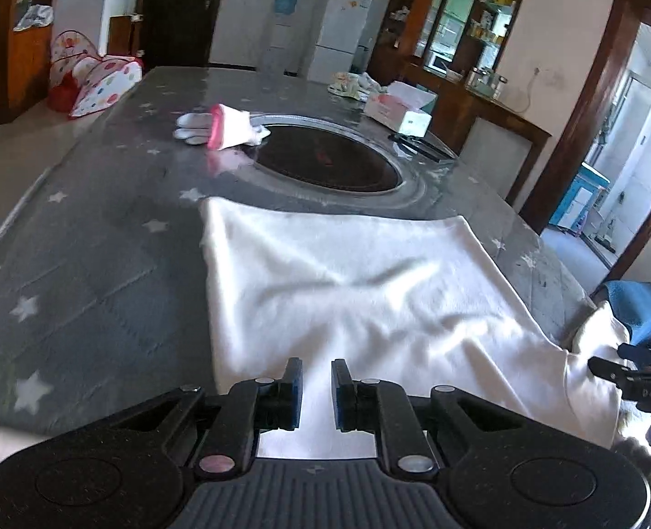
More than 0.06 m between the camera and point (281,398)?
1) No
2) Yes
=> 2
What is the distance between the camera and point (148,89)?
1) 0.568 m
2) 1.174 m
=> 1
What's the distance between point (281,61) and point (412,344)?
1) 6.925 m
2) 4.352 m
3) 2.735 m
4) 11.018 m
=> 2
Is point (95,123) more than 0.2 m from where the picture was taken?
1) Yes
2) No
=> 1
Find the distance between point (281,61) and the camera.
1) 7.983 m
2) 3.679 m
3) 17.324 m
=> 2
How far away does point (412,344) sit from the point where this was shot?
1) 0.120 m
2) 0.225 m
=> 2
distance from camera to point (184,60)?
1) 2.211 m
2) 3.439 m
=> 2
